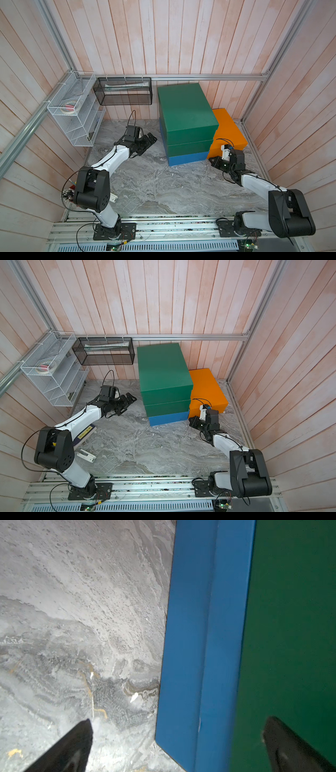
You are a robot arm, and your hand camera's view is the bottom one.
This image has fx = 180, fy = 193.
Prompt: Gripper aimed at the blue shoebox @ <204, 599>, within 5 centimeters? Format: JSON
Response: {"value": true}

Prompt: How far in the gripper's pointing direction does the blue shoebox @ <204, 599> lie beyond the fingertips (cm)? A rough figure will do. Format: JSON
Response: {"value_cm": 13}

